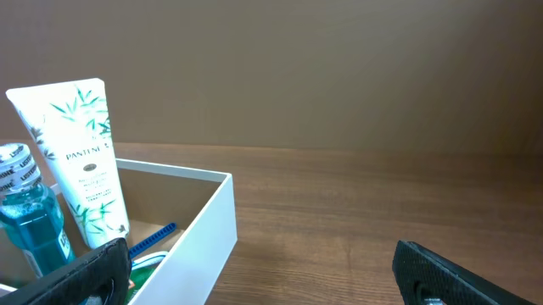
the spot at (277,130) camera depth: 61.6 cm.
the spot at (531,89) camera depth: 53.1 cm.
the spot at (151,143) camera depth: 65.9 cm.
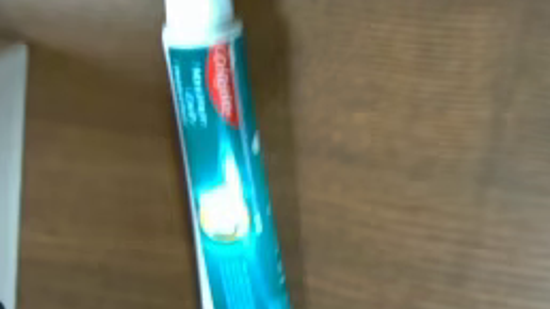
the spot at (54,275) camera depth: 25.7 cm.
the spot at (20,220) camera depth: 25.0 cm.
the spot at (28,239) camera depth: 25.2 cm.
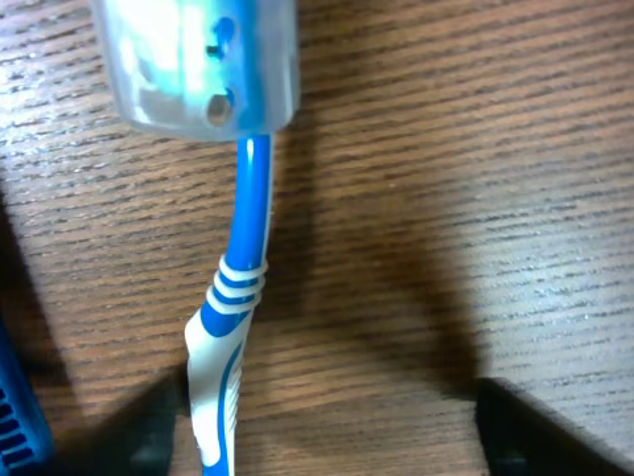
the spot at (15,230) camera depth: 8.1 cm.
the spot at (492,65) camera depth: 6.7 cm.
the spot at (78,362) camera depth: 9.5 cm.
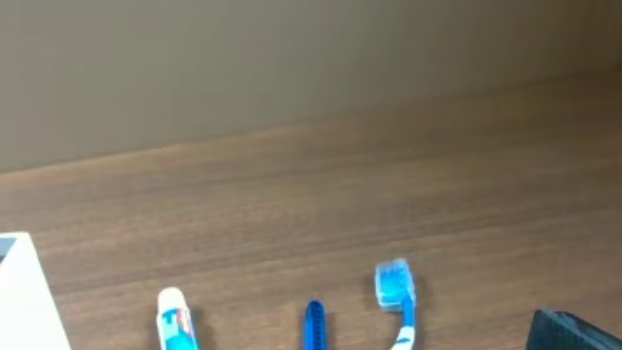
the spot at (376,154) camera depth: 56.1 cm.
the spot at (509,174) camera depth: 51.2 cm.
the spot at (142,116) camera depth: 59.6 cm.
